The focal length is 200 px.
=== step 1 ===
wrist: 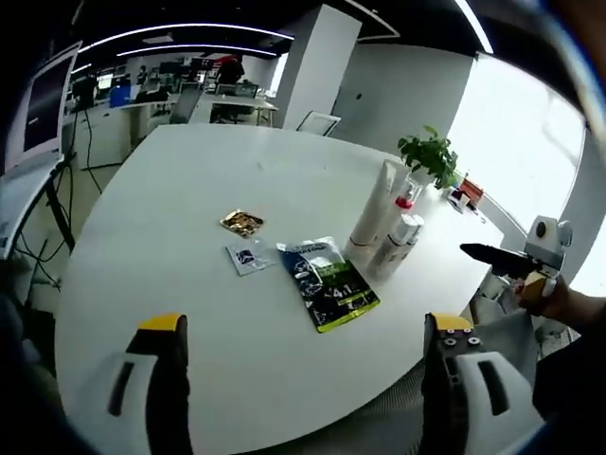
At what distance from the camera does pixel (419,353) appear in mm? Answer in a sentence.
It's 229 millimetres away.
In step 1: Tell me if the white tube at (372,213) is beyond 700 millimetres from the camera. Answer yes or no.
no
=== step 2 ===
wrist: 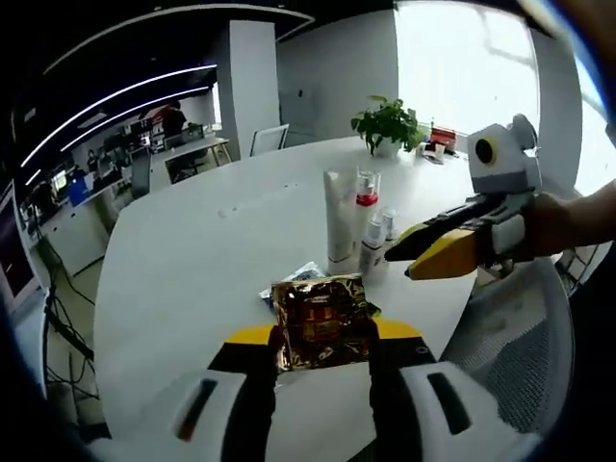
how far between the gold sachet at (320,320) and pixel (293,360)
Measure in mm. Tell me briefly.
Close to 31 millimetres.
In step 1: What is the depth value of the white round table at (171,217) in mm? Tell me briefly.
About 313 millimetres.
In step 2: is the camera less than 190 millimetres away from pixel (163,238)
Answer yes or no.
no
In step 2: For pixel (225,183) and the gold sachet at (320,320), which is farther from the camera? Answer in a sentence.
Pixel (225,183) is further.
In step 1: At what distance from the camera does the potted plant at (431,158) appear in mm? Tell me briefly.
About 840 millimetres.
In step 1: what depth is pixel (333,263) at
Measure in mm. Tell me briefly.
332 millimetres.
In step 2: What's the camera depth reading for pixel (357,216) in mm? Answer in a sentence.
Pixel (357,216) sits about 312 millimetres away.
